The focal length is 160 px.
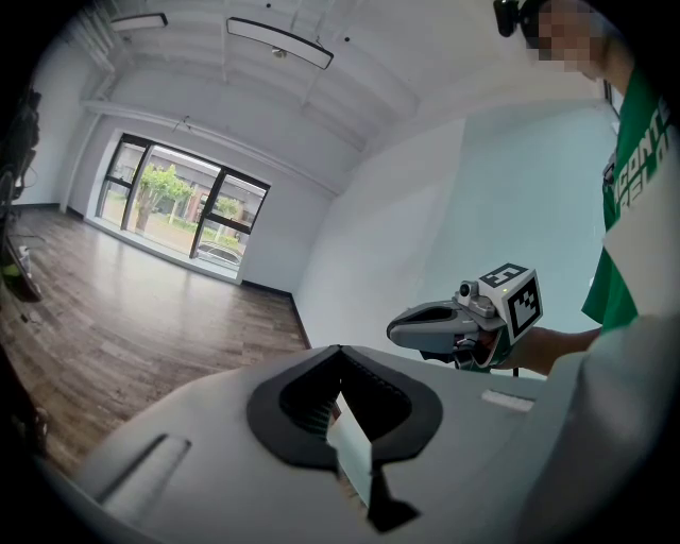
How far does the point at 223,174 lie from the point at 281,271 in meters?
1.882

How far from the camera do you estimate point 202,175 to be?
1.894 m

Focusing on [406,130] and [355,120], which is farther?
[355,120]

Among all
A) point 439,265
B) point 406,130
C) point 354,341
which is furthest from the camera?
point 406,130

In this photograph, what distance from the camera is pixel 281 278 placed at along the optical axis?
2568 millimetres

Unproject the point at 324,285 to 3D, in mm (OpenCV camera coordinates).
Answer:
(-177, 186, 1767)

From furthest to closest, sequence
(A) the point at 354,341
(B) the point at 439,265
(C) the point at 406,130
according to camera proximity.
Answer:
(C) the point at 406,130, (A) the point at 354,341, (B) the point at 439,265

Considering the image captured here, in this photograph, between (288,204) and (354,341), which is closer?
(354,341)

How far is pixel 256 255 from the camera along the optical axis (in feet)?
7.740

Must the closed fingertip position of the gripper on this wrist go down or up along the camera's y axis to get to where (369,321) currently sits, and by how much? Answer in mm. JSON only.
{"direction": "down", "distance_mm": 299}

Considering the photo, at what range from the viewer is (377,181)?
1.575 meters

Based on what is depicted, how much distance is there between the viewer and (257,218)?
2248 millimetres

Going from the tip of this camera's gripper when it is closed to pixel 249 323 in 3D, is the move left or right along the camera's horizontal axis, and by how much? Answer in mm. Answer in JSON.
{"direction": "left", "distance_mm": 1018}

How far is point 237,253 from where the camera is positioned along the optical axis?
240.7 cm

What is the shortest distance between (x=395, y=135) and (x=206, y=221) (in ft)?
9.979

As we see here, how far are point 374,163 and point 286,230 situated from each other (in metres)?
1.615

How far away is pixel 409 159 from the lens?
1224 mm

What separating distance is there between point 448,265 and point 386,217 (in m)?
0.711

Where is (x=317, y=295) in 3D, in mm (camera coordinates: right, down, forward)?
(-271, 317, 1830)

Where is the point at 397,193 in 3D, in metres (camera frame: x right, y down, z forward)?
(0.478, -0.624, 1.223)

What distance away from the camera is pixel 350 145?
7.760 ft

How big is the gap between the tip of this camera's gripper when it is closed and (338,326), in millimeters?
1257

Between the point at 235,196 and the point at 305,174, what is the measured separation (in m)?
1.209

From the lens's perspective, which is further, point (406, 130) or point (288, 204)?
point (288, 204)

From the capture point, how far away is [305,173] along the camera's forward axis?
2.153 m

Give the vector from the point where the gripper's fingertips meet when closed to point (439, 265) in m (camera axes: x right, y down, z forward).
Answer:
(0.484, -0.071, 0.615)

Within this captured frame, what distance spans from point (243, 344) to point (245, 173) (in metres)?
2.375
